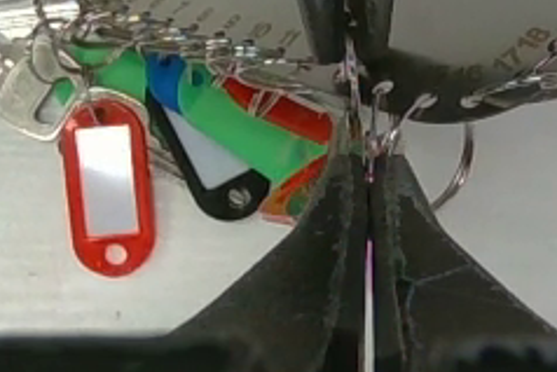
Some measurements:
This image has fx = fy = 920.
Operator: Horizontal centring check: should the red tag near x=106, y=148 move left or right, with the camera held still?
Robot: Right.
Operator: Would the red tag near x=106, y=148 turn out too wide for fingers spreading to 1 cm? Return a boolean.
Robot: True
